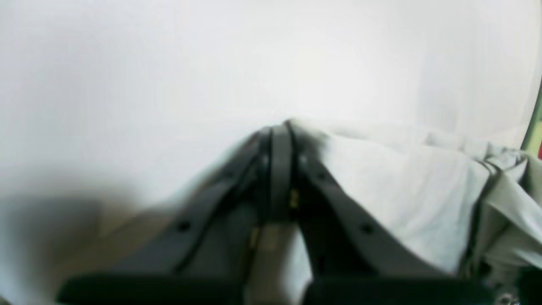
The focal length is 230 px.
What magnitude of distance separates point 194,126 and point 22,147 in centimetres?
5.4

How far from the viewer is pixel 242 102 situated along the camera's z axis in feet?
0.345

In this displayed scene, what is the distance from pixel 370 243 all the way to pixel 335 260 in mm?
17

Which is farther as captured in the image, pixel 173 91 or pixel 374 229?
pixel 173 91

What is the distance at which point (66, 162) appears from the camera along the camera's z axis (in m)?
0.079

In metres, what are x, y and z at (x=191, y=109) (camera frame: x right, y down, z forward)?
(-0.035, -0.019, 0.095)

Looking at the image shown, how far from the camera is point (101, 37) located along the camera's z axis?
7.4 cm

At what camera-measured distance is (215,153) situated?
105 millimetres

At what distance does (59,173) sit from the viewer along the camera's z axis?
3.10 inches

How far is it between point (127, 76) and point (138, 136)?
2.2cm

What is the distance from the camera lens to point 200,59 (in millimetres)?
91

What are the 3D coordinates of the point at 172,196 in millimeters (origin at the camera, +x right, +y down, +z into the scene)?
(-45, 18, 101)

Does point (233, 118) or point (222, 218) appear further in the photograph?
point (233, 118)

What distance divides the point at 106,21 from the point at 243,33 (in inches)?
1.88

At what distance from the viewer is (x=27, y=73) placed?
6.7 cm

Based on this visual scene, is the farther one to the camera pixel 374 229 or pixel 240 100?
pixel 240 100

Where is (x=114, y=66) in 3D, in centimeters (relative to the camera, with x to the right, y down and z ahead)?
(-5.5, -3.0, 7.8)

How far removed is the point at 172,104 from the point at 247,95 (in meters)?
0.032

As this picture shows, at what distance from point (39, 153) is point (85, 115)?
19 mm

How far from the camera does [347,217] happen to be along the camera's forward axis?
0.222ft

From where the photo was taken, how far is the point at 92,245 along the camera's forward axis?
0.091 metres
